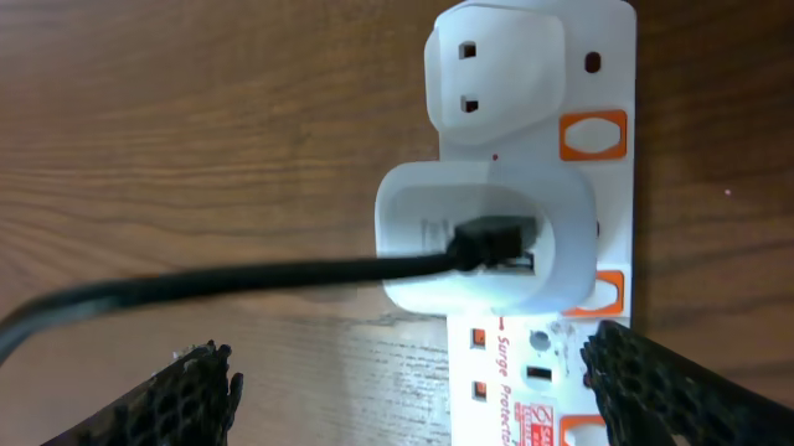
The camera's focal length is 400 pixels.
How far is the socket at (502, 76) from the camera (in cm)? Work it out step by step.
Physical span ≈ 4.7 cm
Edge pixels: (426, 76), (565, 76)
Span in pixels = 565 - 426 = 139 px
Distance = focal length * physical span / span in pixels = 400 * 4.7 / 139 = 13.5 cm
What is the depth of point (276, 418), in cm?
24.5
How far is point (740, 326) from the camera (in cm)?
14.4
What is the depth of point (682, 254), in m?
0.148
